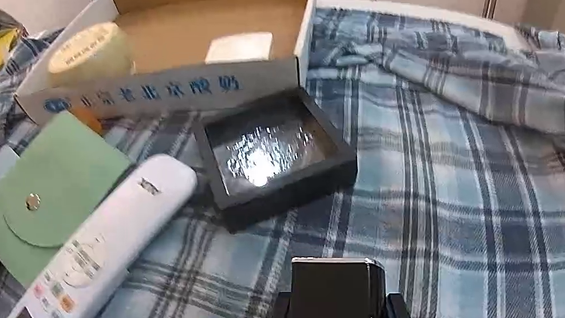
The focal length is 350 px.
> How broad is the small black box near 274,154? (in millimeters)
67
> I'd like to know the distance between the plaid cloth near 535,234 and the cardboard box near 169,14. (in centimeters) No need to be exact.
37
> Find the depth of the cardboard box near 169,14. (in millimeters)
289
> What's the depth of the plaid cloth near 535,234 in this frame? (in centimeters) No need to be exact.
16
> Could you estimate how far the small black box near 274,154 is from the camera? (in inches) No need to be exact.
7
